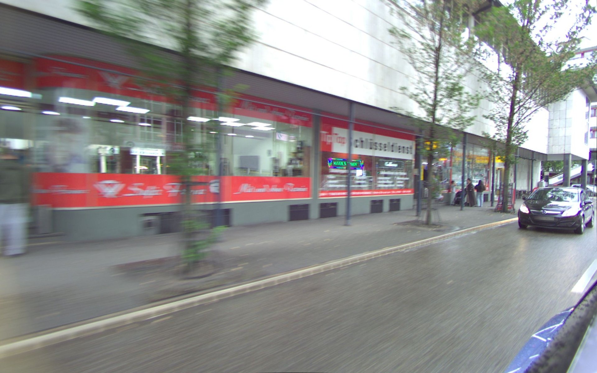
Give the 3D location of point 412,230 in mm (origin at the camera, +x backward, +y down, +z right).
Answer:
(-8850, 1316, 3382)

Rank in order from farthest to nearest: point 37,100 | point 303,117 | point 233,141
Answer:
point 233,141
point 303,117
point 37,100

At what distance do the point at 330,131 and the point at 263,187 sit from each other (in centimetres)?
346

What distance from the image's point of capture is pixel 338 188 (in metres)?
12.5

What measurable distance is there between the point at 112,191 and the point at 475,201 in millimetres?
17537

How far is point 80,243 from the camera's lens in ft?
20.1

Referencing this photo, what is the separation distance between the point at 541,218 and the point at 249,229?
30.8 feet

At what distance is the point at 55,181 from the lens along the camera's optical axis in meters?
6.28

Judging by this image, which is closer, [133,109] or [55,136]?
[55,136]

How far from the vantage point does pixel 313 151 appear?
1063 cm

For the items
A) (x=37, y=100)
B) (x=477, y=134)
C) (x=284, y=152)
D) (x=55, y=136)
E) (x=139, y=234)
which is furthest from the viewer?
(x=477, y=134)

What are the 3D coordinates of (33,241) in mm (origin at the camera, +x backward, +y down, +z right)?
(-5947, 1078, -5023)

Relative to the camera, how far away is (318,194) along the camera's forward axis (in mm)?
10824

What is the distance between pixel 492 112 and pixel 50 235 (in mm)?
19644

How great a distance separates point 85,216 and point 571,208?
13515mm

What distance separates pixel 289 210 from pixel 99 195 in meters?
5.34

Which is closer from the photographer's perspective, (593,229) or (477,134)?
(593,229)

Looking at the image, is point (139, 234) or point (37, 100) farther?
point (37, 100)

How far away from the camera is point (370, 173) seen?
1357 centimetres

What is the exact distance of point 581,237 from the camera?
8735 mm

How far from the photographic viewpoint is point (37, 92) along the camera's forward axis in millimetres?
6955

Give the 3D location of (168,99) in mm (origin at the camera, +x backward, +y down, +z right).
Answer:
(-4644, -1206, -1900)

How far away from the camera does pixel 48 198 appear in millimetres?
6274
